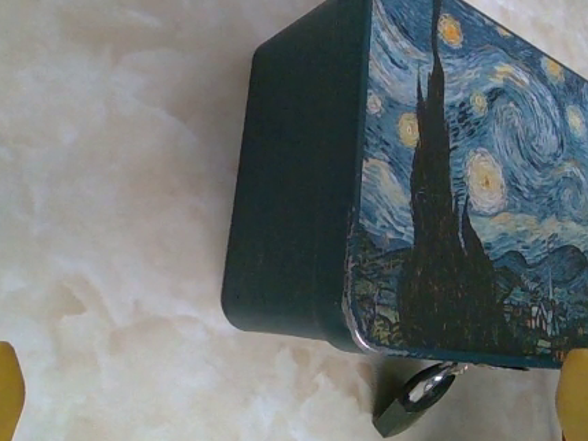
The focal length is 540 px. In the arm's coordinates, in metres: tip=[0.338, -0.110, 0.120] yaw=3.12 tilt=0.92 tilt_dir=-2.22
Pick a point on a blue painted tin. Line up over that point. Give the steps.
Blue painted tin: pixel (459, 159)
Spot straight below the gripper: (92, 342)
Offset right in the picture ~ 0.093 m
Offset up in the picture ~ 0.061 m
Picture right, in the arm's axes = (cos(yaw), sin(yaw)) = (cos(3.12), sin(3.12)) = (-1.000, 0.022)
Picture up, in the arm's axes = (-sin(yaw), cos(yaw)) = (-0.022, -1.000)
Move = offset right * picture right + offset up * picture up = 0.093 * (-1.000, 0.022) + 0.061 * (-0.022, -1.000) = (-0.094, -0.059) m
New position = tip + move = (0.338, -0.110) + (-0.094, -0.059) = (0.244, -0.169) m
Length of the move = sqrt((-0.094)**2 + (-0.059)**2) = 0.111 m
Lined up before moving (within 0.02 m)? 0.111 >= 0.02, so no
